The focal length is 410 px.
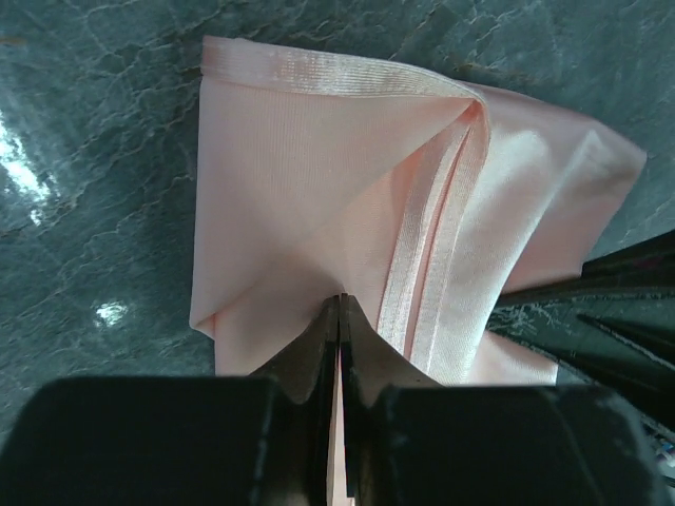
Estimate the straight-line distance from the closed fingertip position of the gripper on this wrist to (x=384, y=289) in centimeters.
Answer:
1.9

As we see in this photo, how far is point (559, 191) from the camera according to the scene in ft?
0.503

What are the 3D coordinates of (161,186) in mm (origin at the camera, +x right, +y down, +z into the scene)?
(-50, -19, 112)

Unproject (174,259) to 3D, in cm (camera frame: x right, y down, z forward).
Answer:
(-5.0, 0.2, 12.2)

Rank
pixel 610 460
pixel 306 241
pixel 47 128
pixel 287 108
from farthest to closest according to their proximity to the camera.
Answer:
pixel 306 241 > pixel 287 108 > pixel 47 128 > pixel 610 460

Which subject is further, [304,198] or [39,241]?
[304,198]

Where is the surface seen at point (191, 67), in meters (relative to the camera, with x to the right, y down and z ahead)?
(-0.039, -0.047, 0.104)

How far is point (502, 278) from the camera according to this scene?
156 millimetres

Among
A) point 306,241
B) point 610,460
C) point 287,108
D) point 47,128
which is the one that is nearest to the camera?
point 610,460

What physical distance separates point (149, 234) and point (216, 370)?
54 millimetres

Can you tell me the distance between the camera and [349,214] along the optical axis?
139 millimetres

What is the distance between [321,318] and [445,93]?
7.9cm

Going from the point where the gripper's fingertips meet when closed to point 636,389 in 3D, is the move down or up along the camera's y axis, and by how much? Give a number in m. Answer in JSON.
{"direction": "down", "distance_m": 0.029}

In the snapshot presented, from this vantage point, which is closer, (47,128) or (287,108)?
(47,128)

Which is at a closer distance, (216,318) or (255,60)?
(255,60)

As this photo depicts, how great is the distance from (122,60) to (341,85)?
56 millimetres

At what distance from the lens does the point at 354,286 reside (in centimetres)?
15.1

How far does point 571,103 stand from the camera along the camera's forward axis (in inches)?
6.57

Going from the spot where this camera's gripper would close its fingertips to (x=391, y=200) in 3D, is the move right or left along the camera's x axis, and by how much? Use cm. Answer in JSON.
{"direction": "right", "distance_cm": 1.8}

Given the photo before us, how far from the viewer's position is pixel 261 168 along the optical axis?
121 millimetres

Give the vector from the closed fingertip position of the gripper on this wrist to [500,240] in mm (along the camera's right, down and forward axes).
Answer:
(60, -24, 4)

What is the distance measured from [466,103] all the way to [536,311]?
0.256ft

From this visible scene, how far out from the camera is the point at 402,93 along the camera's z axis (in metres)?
0.124

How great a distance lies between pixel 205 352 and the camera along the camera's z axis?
0.458 ft

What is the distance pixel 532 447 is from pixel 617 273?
13.2cm

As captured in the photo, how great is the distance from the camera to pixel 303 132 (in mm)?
121

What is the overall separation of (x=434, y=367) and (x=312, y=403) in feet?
0.383
